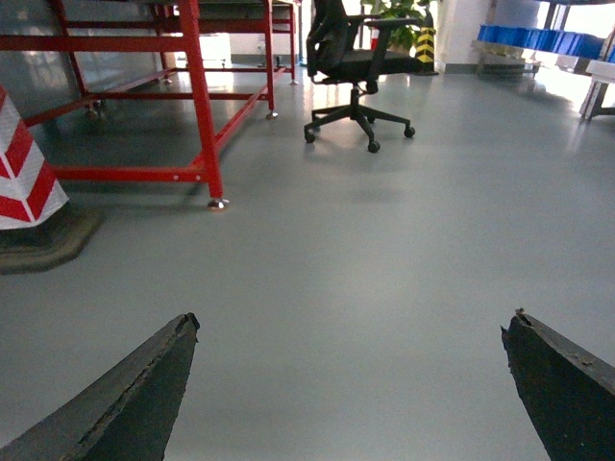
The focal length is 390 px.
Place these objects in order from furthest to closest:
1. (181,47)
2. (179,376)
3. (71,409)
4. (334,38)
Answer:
(334,38), (181,47), (179,376), (71,409)

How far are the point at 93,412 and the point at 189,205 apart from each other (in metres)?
1.468

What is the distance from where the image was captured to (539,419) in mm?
87

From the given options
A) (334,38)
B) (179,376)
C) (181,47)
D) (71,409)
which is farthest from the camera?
(334,38)

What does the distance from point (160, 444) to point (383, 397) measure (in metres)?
0.738

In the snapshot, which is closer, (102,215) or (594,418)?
(594,418)

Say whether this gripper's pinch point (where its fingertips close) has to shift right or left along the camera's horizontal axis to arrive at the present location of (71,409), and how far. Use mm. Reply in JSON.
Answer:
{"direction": "left", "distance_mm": 52}

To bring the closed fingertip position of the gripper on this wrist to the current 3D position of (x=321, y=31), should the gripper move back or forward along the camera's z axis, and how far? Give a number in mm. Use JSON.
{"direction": "forward", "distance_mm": 1749}

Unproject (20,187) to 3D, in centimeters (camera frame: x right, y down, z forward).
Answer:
(-81.8, -14.6, 107.7)

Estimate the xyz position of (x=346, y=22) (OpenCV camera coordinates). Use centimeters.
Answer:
(15.7, -101.2, 178.0)

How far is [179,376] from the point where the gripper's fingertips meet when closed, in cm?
4.3

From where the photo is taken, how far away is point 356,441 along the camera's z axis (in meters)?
0.681

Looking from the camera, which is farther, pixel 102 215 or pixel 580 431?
pixel 102 215

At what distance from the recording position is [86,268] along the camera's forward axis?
1116mm

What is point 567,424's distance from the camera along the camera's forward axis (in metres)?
0.078

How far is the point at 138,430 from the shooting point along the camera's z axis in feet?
0.254

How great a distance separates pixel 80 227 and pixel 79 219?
53 millimetres

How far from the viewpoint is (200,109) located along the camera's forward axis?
1.235 m

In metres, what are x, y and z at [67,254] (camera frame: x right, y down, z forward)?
(-0.727, 0.045, 1.141)

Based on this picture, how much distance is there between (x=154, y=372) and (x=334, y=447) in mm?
684

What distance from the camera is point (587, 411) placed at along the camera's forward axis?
72 mm

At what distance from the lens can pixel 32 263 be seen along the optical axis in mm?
1098

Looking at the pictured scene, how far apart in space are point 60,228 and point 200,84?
63.3 centimetres

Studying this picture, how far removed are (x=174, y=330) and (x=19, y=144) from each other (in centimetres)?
131.8

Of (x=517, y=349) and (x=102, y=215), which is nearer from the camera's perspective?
(x=517, y=349)

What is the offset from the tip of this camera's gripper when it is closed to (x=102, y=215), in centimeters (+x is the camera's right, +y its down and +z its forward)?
(-75.7, -10.9, 126.6)

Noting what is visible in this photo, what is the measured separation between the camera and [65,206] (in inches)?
49.85
